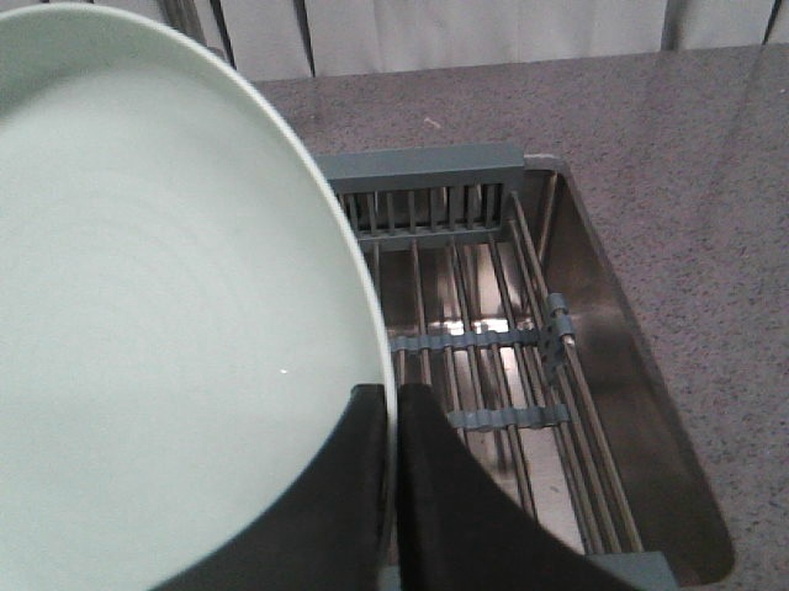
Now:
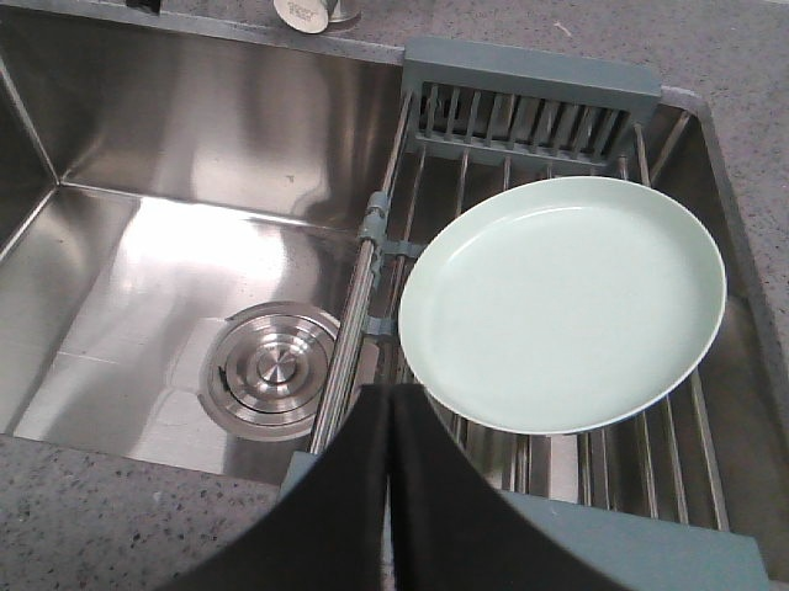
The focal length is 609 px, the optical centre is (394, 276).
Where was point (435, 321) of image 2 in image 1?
hidden
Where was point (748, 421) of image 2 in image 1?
[649, 442]
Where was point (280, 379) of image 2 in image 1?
hidden
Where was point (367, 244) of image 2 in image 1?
hidden
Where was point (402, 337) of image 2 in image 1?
hidden
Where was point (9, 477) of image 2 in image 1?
out of view
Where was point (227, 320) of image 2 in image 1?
hidden
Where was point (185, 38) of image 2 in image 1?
hidden
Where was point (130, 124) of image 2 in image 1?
hidden
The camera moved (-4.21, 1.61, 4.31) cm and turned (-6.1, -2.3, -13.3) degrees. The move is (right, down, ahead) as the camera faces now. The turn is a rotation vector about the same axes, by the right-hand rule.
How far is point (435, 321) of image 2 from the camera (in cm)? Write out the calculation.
In image 1: hidden, so can't triangulate
Depth by eye ≈ 39.5 cm
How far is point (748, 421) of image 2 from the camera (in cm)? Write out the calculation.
In image 1: (649, 442)
Lens distortion: small
With the camera's turn undone = (649, 442) rotated by (6.1, 2.3, 13.3) degrees = (633, 433)
Parallax in x = 633 − 748 = -115 px
Pixels from centre = 633 − 394 = 239 px
Depth = (focal length × move right − pixels from centre × move ahead) / parallax = (609 × (-4.21) − 239 × 4.31) / (-115) = (-2563.89 − 1030.09) / (-115) = -3593.98 / (-115) = 31.3 cm
